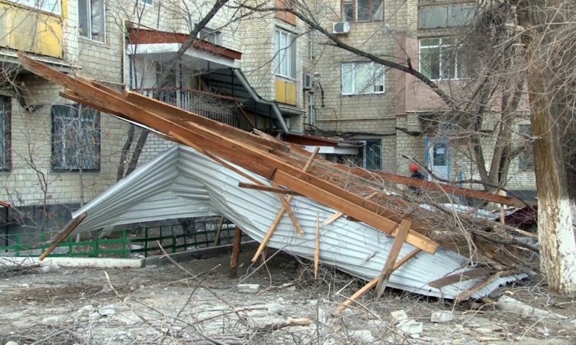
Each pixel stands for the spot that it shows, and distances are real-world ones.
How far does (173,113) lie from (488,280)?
4.70 meters

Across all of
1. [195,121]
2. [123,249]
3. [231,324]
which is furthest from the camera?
[123,249]

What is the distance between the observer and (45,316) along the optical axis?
602 cm

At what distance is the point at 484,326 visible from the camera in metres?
5.79

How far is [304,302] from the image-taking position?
22.2 feet

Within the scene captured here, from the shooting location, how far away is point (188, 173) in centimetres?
825

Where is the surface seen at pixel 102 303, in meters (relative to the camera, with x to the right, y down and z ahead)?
(-2.19, 1.56, 6.55)

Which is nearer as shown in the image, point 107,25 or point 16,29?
point 16,29

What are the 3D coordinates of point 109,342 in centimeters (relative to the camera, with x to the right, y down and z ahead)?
(-145, 139, 450)

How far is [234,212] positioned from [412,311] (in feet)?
9.82

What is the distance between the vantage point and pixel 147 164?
805cm

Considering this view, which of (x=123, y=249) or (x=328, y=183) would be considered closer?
(x=328, y=183)

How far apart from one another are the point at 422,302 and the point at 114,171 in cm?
1056

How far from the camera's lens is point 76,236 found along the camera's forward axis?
12.1 metres

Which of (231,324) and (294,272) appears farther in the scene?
(294,272)

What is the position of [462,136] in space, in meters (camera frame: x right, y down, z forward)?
(2.92, -0.61, 9.27)

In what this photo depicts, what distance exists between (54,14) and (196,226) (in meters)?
5.76

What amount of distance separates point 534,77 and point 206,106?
9.75m

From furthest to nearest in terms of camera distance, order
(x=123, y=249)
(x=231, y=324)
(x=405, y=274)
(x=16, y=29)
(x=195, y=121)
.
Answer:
(x=16, y=29)
(x=123, y=249)
(x=195, y=121)
(x=405, y=274)
(x=231, y=324)

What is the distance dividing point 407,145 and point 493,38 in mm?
12428

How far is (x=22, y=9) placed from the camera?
11.5m

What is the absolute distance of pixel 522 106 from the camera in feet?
30.0

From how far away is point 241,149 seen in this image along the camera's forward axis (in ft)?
23.1
